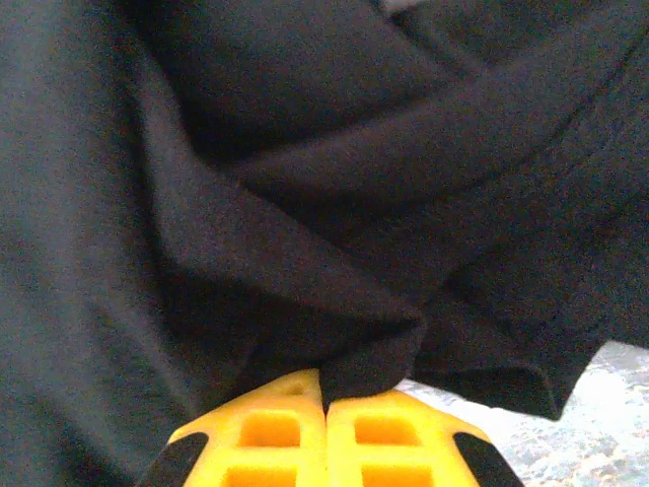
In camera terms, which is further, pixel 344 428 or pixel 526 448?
pixel 526 448

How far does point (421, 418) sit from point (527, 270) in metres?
0.047

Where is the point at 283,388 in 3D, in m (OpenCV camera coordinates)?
(-0.009, 0.030, 0.080)

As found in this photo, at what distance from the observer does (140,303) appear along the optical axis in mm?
75

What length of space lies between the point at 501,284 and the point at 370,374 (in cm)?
4.1

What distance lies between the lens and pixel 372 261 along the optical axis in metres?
0.090

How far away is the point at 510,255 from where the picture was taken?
95 mm

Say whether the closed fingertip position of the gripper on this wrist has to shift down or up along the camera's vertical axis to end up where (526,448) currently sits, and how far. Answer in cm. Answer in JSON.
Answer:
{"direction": "down", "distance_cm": 1.9}

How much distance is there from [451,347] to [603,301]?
3.7cm

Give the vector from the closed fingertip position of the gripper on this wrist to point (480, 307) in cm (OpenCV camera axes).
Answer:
(3.7, -1.8, 0.4)

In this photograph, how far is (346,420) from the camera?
2.66 inches

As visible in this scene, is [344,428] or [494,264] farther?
[494,264]

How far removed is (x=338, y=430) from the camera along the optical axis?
6.4 centimetres

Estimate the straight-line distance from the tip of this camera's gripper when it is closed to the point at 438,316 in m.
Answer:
0.031

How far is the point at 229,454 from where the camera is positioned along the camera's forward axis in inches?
2.31

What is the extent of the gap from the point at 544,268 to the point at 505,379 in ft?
0.095

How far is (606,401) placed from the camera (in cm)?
9.6

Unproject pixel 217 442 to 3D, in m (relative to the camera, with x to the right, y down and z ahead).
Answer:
(-0.017, 0.031, 0.061)

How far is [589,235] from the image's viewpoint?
9.2 cm

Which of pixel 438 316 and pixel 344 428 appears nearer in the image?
pixel 344 428

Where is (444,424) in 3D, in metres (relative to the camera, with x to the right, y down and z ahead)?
(0.019, 0.031, 0.066)

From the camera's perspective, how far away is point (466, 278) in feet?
0.320

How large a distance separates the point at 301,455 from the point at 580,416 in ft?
0.259
